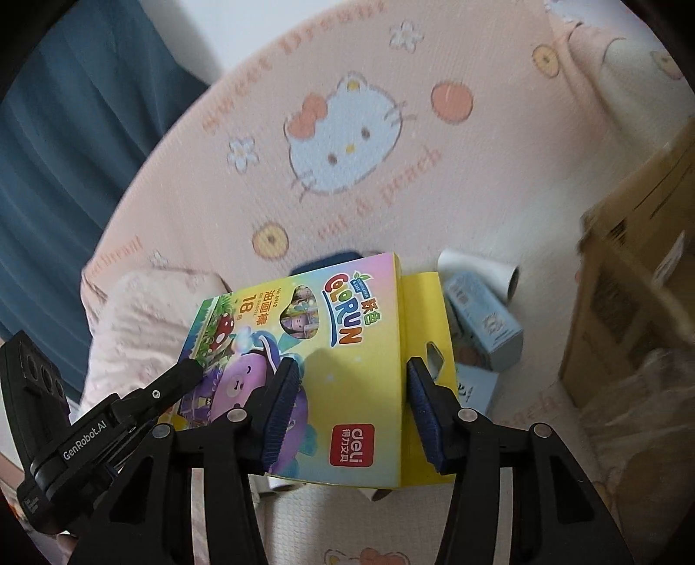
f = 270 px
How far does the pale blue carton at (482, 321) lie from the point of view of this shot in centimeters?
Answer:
~22.5 cm
